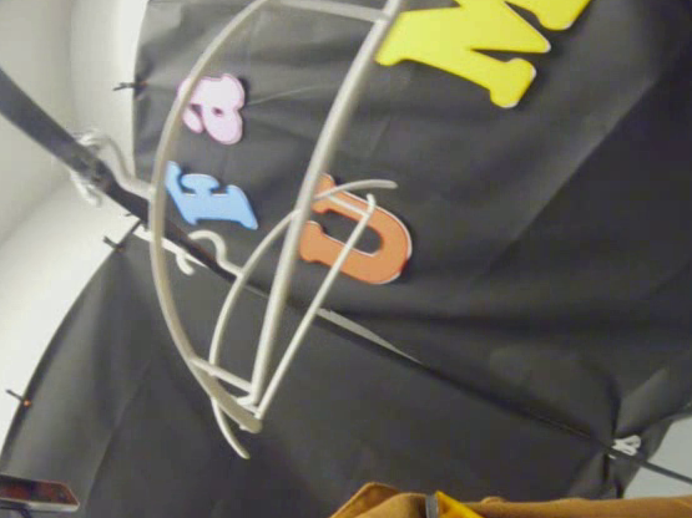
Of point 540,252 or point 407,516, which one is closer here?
point 407,516

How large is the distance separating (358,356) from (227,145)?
69.7 cm

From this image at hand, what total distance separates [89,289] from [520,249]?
1.287 metres

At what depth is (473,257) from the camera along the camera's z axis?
0.851m

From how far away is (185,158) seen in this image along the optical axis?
3.110 feet

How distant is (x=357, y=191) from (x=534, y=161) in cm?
36.5

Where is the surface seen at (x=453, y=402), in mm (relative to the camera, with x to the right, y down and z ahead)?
(310, 474, 1066)

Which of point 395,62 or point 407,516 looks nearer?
point 407,516

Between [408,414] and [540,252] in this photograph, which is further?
[408,414]

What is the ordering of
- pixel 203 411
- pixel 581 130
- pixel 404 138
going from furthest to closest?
pixel 203 411 → pixel 404 138 → pixel 581 130

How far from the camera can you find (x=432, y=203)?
797 millimetres

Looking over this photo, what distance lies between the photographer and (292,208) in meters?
0.921

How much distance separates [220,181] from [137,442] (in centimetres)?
88.6

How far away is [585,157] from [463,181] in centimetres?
24.0

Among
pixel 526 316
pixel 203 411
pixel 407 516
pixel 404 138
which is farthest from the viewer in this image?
pixel 203 411

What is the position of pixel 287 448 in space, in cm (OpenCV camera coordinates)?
(-20.1, 64.4, 108.9)

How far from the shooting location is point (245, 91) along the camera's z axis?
0.769 metres

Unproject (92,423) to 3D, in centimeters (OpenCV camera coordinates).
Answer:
(-80.7, 49.9, 94.8)

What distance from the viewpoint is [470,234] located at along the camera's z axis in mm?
811

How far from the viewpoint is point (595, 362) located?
0.934 metres

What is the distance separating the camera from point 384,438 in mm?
1054

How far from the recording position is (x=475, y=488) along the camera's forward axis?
3.315 ft

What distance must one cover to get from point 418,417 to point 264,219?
29.89 inches
